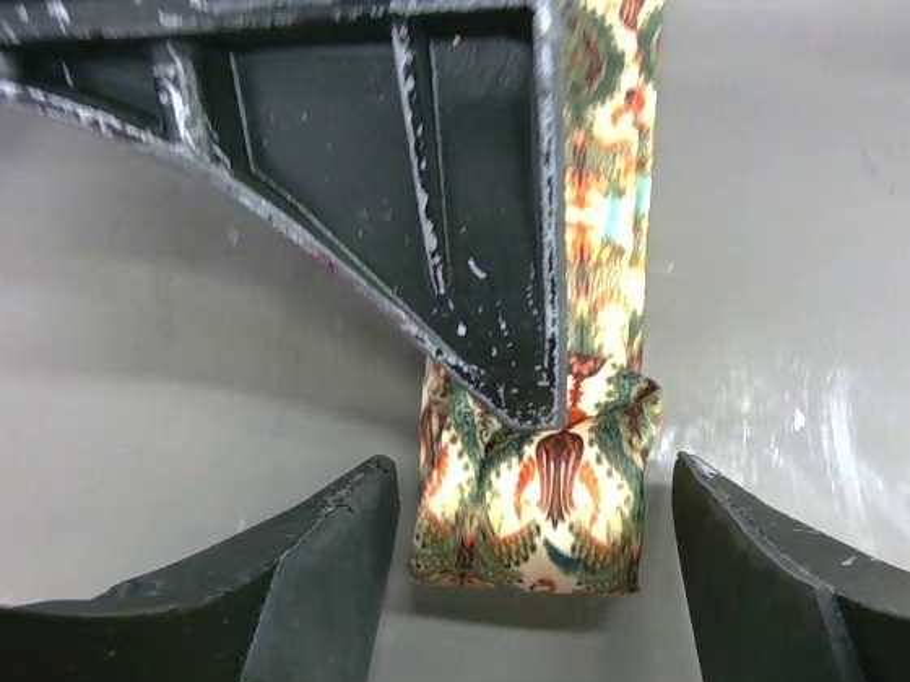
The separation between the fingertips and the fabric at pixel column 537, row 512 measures 0.03 meters.
